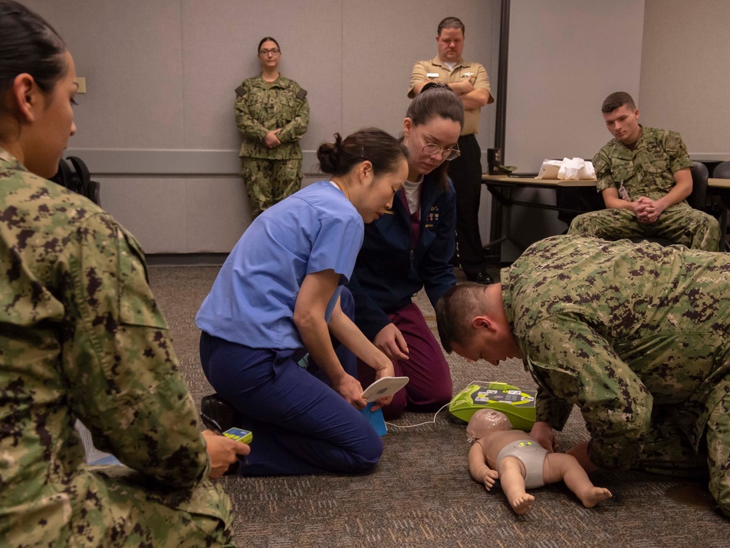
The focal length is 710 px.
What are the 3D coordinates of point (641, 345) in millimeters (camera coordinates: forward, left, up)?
(1743, -682, -177)

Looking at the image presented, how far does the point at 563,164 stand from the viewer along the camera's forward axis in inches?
203

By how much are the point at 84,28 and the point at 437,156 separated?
442cm

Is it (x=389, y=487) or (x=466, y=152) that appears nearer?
(x=389, y=487)

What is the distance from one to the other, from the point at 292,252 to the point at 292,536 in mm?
726

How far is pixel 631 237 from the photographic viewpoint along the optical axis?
4.13 meters

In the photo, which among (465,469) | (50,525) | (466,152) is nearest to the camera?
(50,525)

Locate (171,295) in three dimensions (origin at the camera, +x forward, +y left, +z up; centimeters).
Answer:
(470, 129, -14)

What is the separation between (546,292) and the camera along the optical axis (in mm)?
1693

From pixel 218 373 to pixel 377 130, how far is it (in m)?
0.86

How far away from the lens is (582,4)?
19.2 ft

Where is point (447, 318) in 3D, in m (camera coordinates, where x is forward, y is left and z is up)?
(1.92, -0.22, -0.12)

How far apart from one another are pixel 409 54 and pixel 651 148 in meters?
2.64

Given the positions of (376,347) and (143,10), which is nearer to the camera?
(376,347)

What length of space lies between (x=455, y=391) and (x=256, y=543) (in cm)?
133

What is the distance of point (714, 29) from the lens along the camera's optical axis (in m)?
6.65

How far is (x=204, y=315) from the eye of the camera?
1.96 metres

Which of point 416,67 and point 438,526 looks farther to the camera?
point 416,67

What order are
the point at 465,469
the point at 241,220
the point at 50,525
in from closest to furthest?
the point at 50,525, the point at 465,469, the point at 241,220

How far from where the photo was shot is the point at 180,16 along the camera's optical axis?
230 inches

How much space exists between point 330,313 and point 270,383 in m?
0.27

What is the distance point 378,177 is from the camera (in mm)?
2062

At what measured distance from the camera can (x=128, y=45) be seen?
5.84 metres
